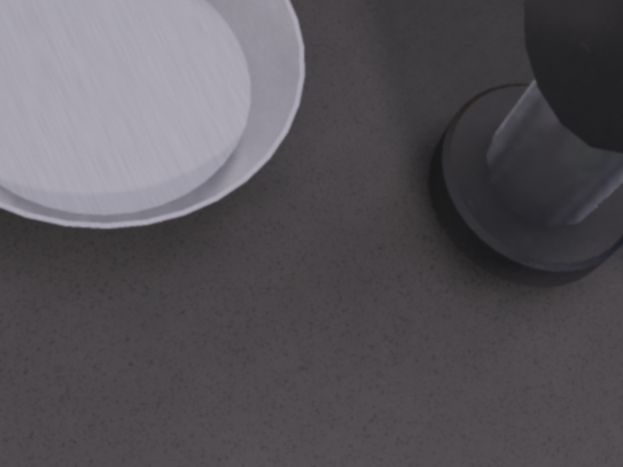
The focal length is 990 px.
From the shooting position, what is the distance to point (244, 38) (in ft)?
2.128

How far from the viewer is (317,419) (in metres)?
0.564

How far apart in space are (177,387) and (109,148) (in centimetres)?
15.1

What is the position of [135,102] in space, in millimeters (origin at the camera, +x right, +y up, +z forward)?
(-108, 81, 619)

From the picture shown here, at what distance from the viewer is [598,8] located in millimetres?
445

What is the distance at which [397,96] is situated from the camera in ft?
2.183

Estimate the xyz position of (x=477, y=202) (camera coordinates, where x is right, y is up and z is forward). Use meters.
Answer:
(0.102, 0.019, 0.603)

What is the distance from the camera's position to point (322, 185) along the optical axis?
0.626 meters

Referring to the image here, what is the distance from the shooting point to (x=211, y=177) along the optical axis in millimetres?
606

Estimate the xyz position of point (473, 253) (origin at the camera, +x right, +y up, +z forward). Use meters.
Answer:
(0.101, -0.012, 0.614)

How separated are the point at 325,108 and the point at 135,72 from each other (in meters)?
0.122

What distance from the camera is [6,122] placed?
59.6cm

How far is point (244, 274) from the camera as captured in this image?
591 millimetres

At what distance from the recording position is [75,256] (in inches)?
22.64

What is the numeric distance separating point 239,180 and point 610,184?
212 millimetres
